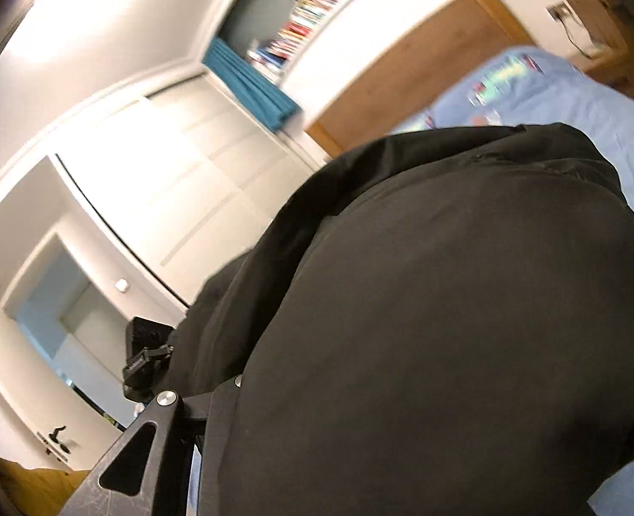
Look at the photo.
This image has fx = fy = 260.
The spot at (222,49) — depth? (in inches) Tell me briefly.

The spot at (222,49) has a depth from the camera of 57.2 inches.

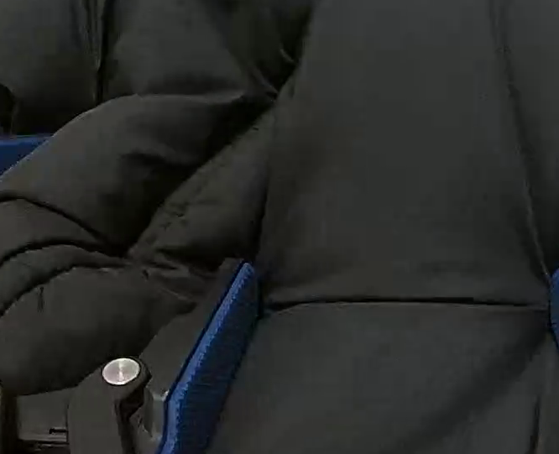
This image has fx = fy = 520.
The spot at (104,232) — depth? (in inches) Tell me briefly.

The spot at (104,232) has a depth from the camera of 5.3 inches.

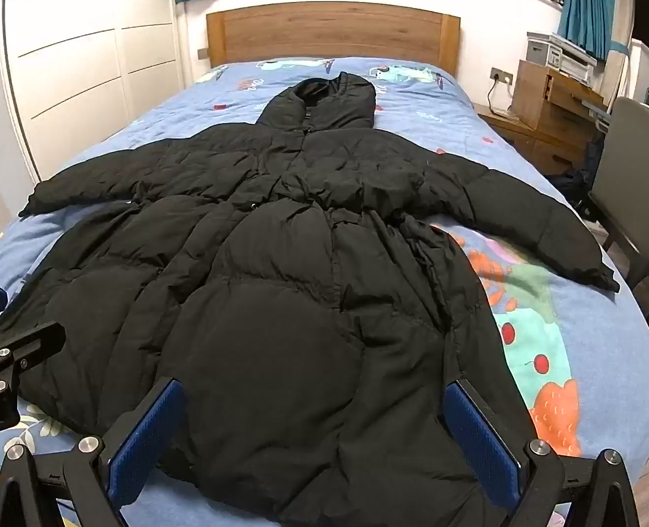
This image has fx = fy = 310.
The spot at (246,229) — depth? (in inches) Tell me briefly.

The spot at (246,229) has a depth from the camera of 11.9 inches.

